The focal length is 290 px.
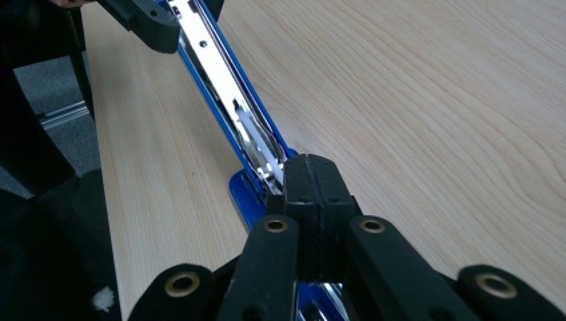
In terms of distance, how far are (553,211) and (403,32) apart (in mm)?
180

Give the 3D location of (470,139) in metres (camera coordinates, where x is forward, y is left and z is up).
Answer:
(0.188, -0.123, 0.013)

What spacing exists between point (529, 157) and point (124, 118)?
285 millimetres

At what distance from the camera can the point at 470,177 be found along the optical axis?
17.3cm

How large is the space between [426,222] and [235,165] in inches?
4.75

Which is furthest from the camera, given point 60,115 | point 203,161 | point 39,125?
point 60,115

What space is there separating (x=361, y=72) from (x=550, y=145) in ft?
0.43

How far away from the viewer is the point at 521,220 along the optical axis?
15.6 cm

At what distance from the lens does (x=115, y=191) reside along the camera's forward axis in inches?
7.54

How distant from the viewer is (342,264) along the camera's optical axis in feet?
0.24

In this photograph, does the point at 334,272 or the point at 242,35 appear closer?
the point at 334,272

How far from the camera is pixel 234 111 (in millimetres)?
151

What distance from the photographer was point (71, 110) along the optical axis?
1221mm

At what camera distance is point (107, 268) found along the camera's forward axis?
10.02 inches

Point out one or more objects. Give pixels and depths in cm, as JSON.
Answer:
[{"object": "stapler", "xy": [227, 94], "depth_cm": 15.0}]

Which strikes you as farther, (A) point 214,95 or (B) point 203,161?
(B) point 203,161

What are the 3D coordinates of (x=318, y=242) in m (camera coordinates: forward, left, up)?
(0.075, -0.009, -0.021)

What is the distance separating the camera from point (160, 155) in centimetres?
20.6
